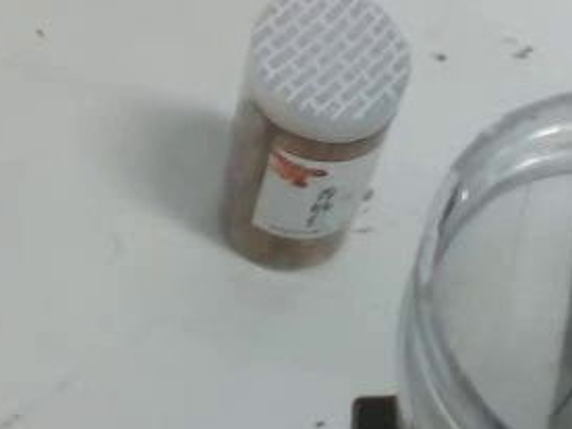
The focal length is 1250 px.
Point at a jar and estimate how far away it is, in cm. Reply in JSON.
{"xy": [330, 56], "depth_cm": 48.3}
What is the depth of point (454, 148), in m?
0.623
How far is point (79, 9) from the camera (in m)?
0.610
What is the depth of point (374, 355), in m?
0.559
